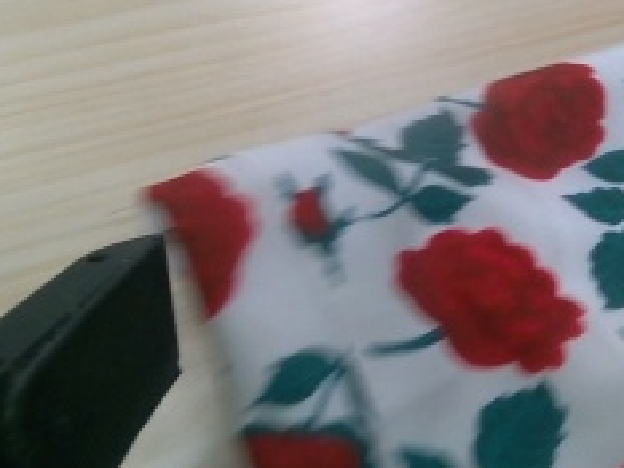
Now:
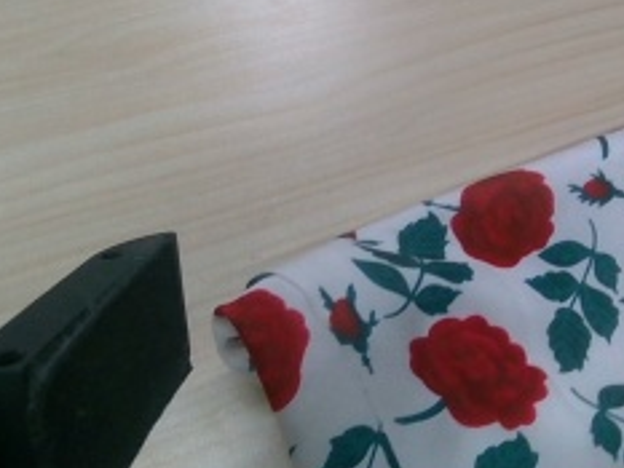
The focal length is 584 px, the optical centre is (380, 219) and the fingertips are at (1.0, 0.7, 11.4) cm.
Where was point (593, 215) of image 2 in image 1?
out of view
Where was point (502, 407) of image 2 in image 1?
[521, 345]
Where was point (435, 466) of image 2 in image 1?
[424, 412]
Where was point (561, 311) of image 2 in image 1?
[610, 235]
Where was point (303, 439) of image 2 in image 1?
[241, 358]
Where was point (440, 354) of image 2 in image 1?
[439, 271]
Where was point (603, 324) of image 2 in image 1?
out of view
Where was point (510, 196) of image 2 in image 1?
[548, 92]
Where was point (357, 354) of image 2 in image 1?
[323, 259]
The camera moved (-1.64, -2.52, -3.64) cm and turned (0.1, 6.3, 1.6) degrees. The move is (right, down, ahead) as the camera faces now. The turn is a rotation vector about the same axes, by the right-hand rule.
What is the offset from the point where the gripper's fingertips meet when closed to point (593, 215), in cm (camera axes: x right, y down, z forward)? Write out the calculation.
Match in image 1: out of view, so can't triangulate
Estimated depth ≈ 18.7 cm
Right of the camera = (x - centre x) · depth / focal length = (593 - 380) · 18.7 / 584 = 6.8 cm
Down from the camera = (y - centre y) · depth / focal length = (215 - 219) · 18.7 / 584 = -0.1 cm
Offset = (right, down, depth) - fingertips = (6.8, -0.1, 18.7) - (1.0, 0.7, 11.4) = (5.8, -0.8, 7.3) cm
Is that point where the fingertips would close? no
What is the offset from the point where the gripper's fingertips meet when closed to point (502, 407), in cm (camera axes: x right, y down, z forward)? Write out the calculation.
Match in image 1: (521, 345)
Lens distortion: small
Without the rotation = (521, 345) rotated by (-0.1, -6.3, -1.6) degrees = (458, 340)
Disparity in y = 340 - 407 = -67 px
Pixels from centre = 340 - 219 = 121 px
Depth = (focal length · move down - pixels from centre · move ahead) / disparity = (584 · (-2.52) - 121 · (-3.64)) / (-67) = (-1471.68 - (-440.44)) / (-67) = -1031.24 / (-67) = 15.4 cm
Right of the camera = (x - centre x) · depth / focal length = (502 - 380) · 15.4 / 584 = 3.2 cm
Down from the camera = (y - centre y) · depth / focal length = (407 - 219) · 15.4 / 584 = 5.0 cm
Offset = (right, down, depth) - fingertips = (3.2, 5.0, 15.4) - (1.0, 0.7, 11.4) = (2.2, 4.3, 4.0) cm
Is that point where the fingertips would close? no
